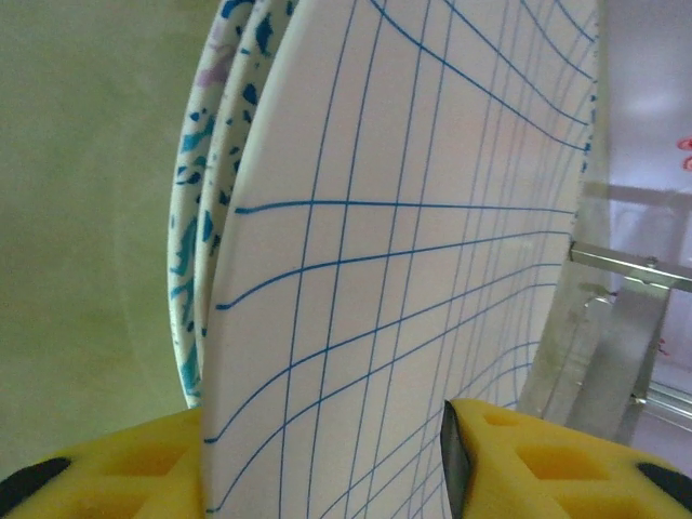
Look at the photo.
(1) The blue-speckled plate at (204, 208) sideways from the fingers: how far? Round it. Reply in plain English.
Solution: Maybe 3 cm left.
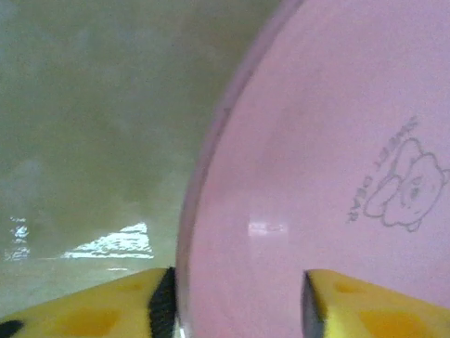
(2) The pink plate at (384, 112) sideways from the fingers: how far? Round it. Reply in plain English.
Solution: Maybe 5 cm right.
